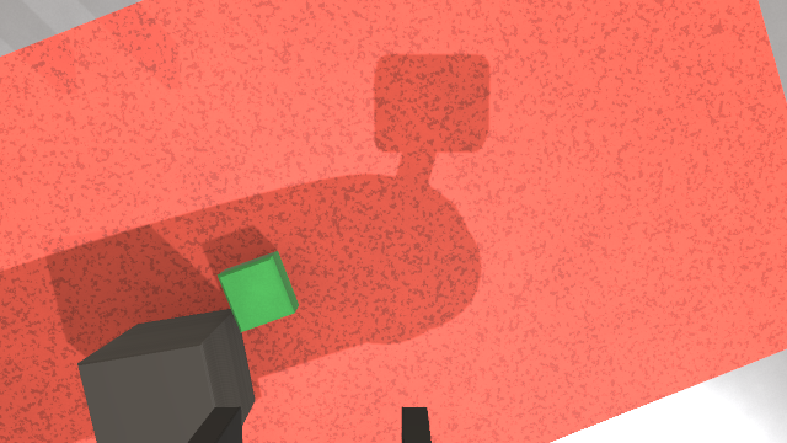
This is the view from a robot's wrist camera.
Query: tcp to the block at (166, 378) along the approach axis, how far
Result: 7.1cm
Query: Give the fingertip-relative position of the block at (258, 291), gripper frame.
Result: left by 4.7cm, up by 1.1cm and forward by 10.7cm
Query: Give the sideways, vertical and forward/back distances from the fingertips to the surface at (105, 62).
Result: left by 12.2cm, up by 12.0cm and forward by 11.9cm
